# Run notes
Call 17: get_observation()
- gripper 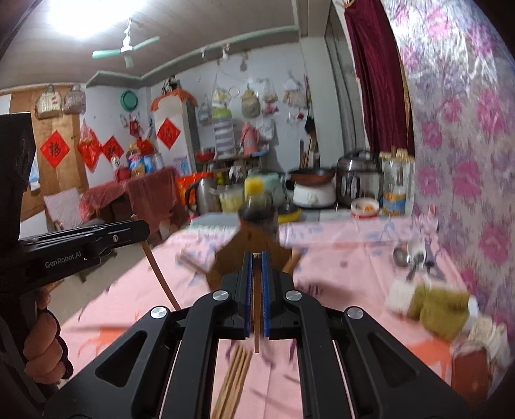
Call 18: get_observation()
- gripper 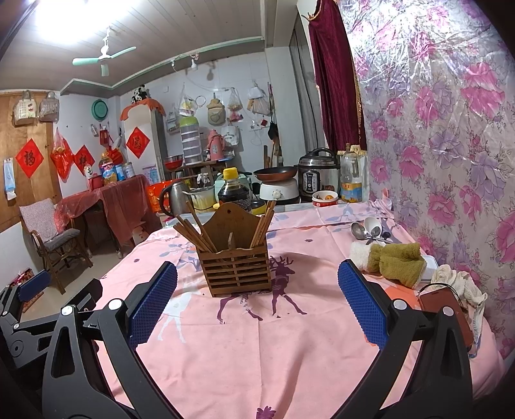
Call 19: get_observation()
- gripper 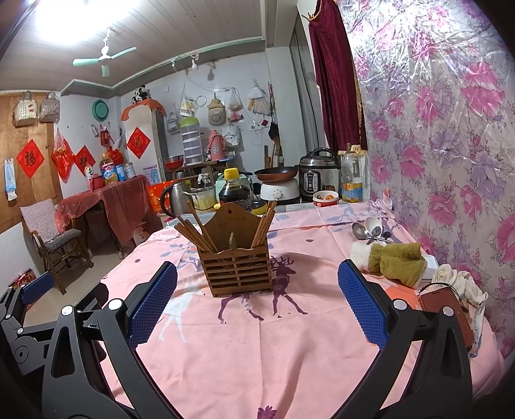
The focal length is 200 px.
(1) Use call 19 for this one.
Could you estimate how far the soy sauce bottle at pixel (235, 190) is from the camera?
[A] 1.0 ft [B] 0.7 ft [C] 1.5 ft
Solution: [C]
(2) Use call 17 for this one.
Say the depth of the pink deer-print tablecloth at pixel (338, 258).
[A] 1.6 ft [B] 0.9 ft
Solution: [A]
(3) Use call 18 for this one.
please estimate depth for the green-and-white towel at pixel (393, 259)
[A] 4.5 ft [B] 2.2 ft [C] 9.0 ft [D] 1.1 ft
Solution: [D]
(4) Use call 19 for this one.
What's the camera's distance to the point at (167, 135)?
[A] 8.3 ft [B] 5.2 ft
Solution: [A]
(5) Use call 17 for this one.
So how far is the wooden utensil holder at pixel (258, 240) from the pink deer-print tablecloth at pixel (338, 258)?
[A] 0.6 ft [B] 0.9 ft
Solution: [B]
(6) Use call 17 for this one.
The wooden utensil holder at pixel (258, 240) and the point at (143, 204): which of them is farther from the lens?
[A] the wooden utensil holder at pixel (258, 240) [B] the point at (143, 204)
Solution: [B]
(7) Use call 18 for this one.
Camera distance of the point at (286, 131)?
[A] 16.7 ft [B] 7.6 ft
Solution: [B]
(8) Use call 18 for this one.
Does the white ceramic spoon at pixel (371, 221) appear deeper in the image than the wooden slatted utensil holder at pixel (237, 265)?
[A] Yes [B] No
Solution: [A]
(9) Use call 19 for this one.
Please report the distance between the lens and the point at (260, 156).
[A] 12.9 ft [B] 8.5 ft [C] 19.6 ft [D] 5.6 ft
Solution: [B]
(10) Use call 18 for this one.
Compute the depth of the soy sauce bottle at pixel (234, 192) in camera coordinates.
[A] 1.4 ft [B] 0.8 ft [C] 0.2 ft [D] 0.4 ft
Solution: [A]
